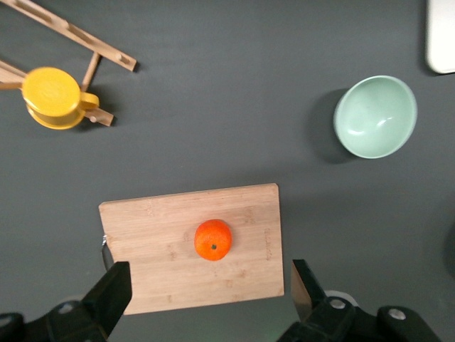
Straight-line range from the fingertips to the orange: 31 cm.
